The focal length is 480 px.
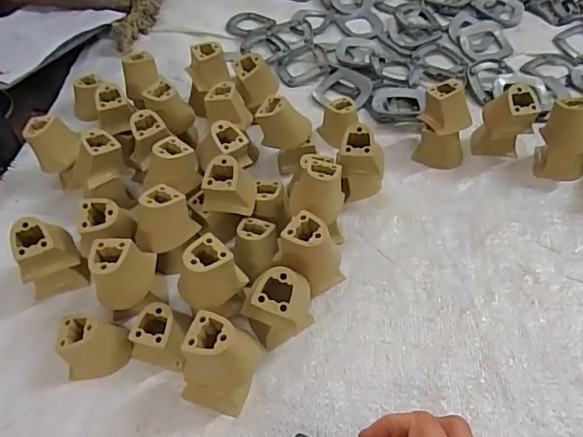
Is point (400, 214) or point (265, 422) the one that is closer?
point (265, 422)

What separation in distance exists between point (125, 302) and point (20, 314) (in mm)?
106

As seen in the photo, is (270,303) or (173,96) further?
(173,96)

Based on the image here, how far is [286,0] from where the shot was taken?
696mm

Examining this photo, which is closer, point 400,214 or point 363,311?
point 363,311

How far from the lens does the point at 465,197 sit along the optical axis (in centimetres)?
45.5

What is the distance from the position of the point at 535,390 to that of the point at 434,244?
136 millimetres

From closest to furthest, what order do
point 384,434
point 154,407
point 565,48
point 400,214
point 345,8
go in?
point 384,434
point 154,407
point 400,214
point 565,48
point 345,8

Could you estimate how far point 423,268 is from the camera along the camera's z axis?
40.5 cm

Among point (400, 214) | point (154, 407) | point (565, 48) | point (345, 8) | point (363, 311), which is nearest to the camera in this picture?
point (154, 407)

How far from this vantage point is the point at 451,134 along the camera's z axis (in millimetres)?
470

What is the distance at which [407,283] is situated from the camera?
396 mm

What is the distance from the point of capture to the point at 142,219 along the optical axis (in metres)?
0.376

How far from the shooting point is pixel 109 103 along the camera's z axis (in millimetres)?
457

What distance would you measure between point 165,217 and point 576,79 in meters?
0.489

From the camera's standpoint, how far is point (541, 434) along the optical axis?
318 millimetres

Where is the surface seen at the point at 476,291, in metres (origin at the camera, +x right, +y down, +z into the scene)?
(0.150, 0.060, 0.390)

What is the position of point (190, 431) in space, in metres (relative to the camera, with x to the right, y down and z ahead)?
(-0.069, 0.146, 0.328)

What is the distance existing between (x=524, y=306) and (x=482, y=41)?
378 millimetres

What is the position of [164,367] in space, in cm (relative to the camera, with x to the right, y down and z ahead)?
(-9.6, 11.3, 36.1)

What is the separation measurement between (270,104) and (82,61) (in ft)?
1.011

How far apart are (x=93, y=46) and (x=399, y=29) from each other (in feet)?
1.314

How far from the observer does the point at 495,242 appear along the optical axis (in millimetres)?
418
